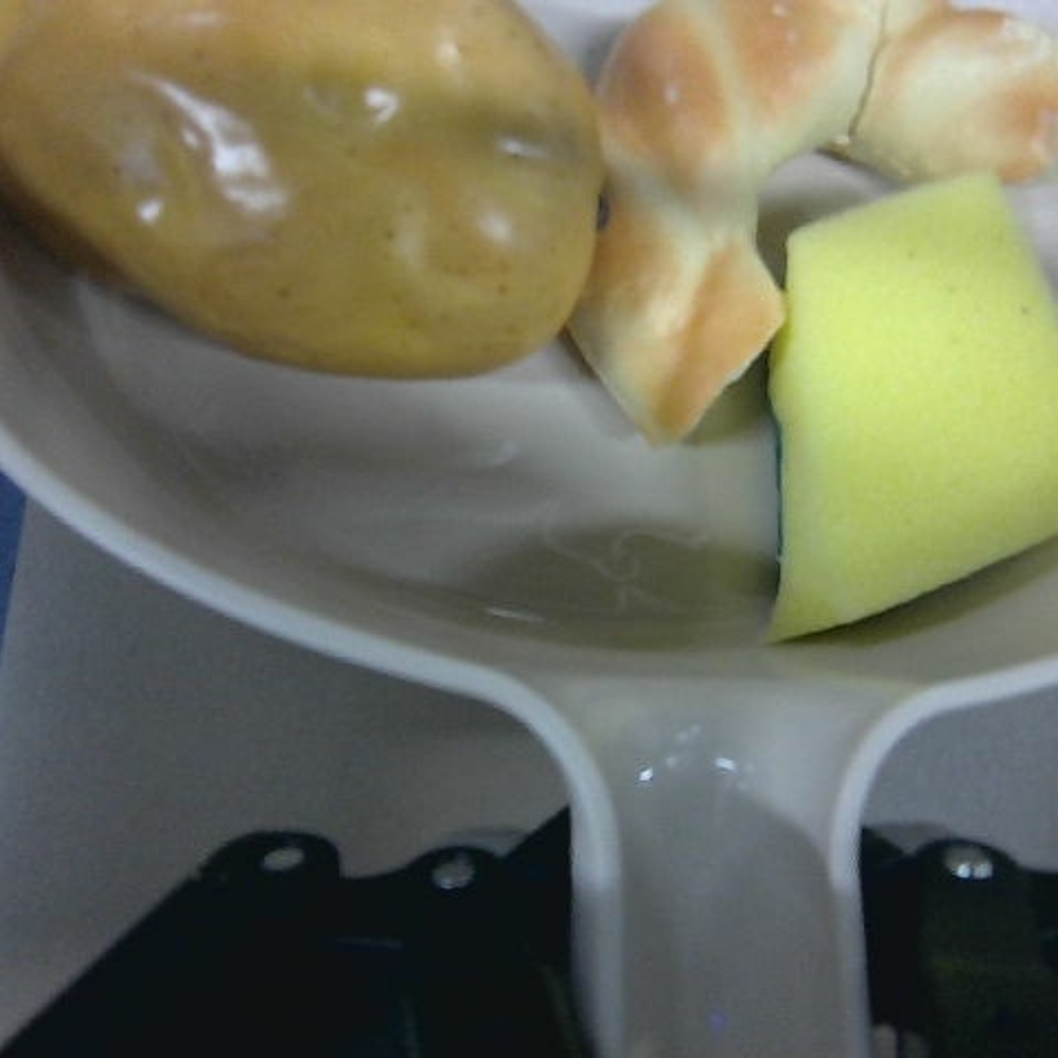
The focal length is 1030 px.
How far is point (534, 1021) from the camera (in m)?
0.086
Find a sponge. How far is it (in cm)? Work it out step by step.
Position in the image: (948, 439)
Edge pixels: (814, 223), (961, 577)
Apparent size = sqrt((961 - 814)^2 + (577 - 223)^2) = 383 px
Physical size ≈ 6.6 cm
Depth = focal length * physical size / apparent size = 1030 * 6.6 / 383 = 17.7 cm
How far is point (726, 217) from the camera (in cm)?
17.4
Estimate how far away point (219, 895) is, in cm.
9.7
